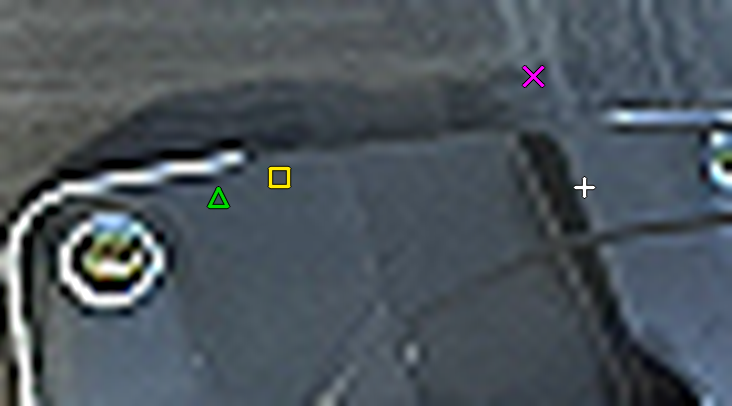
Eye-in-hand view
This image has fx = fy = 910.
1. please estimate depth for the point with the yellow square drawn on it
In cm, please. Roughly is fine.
64 centimetres
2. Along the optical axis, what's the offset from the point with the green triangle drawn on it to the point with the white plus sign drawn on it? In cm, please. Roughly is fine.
12 centimetres
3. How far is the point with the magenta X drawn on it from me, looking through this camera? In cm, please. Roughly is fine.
109 centimetres
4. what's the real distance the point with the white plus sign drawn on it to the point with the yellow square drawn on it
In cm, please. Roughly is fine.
26 centimetres
